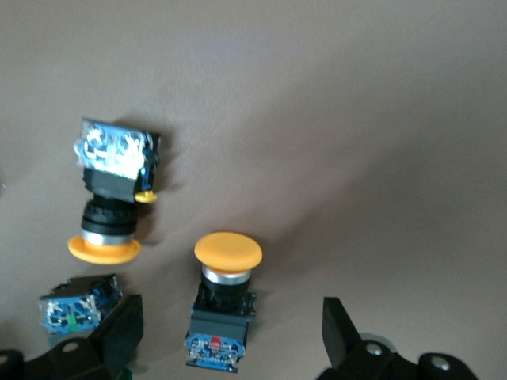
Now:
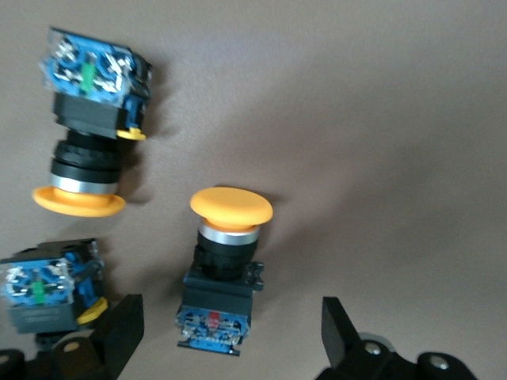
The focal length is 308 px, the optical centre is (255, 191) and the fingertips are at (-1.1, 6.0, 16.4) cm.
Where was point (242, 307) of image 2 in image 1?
[238, 333]
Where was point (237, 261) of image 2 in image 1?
[233, 297]
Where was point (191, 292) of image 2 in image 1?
[196, 322]
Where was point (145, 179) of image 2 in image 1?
[156, 225]
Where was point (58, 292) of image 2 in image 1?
[87, 322]
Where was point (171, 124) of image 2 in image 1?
[177, 181]
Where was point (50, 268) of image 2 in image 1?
[81, 303]
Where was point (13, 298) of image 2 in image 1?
[52, 328]
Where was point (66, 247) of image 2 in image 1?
[92, 284]
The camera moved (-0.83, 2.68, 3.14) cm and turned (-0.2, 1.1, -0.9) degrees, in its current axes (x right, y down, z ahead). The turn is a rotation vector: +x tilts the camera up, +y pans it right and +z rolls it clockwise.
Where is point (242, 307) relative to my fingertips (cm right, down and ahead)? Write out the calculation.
Match in image 1: (238, 333)
Lens distortion: small
Without the rotation = (238, 333) rotated by (0.2, -1.1, 0.9) degrees = (230, 332)
Shift in y = 332 - 307 = 25 px
Pixels from centre = 332 - 191 = 141 px
Depth = (focal length × move down - pixels from centre × move ahead) / shift = (308 × 2.68 - 141 × 3.14) / 25 = (825.44 - 442.74) / 25 = 382.7 / 25 = 15.3 cm
Right of the camera = (x - centre x) × depth / focal length = (242 - 255) × 15.3 / 308 = -0.6 cm
Down from the camera = (y - centre y) × depth / focal length = (307 - 191) × 15.3 / 308 = 5.8 cm
Offset = (right, down, depth) - fingertips = (-0.6, 5.8, 15.3) - (-1.1, 6.0, 16.4) = (0.5, -0.2, -1.1) cm
Between the fingers? yes
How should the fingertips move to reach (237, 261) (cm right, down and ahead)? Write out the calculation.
Match in image 1: (233, 297)
Lens distortion: small
Without the rotation = (233, 297) rotated by (0.2, -1.1, 0.9) degrees = (225, 296)
Shift in y = 296 - 261 = 35 px
Pixels from centre = 296 - 191 = 105 px
Depth = (focal length × move down - pixels from centre × move ahead) / shift = (308 × 2.68 - 105 × 3.14) / 35 = (825.44 - 329.7) / 35 = 495.74 / 35 = 14.2 cm
Right of the camera = (x - centre x) × depth / focal length = (237 - 255) × 14.2 / 308 = -0.8 cm
Down from the camera = (y - centre y) × depth / focal length = (261 - 191) × 14.2 / 308 = 3.2 cm
Offset = (right, down, depth) - fingertips = (-0.8, 3.2, 14.2) - (-1.1, 6.0, 16.4) = (0.3, -2.8, -2.2) cm
Between the fingers? no
